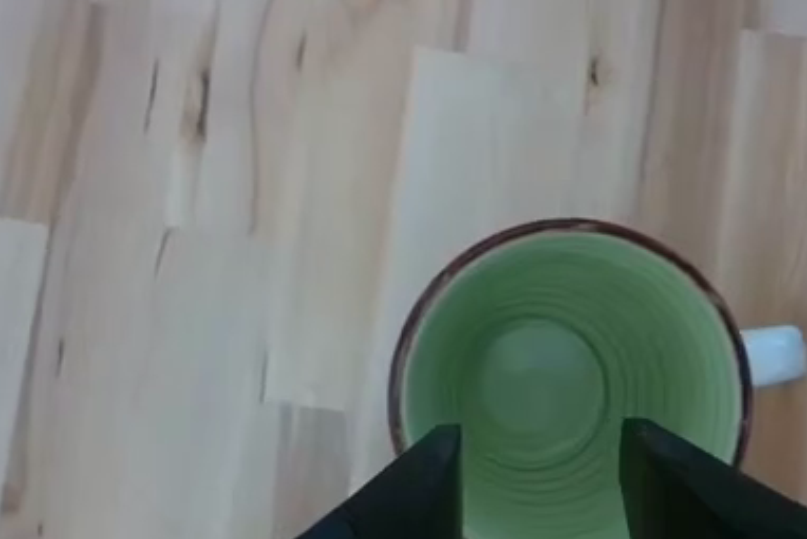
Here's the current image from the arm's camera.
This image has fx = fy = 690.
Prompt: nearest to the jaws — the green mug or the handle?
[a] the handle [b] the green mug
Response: a

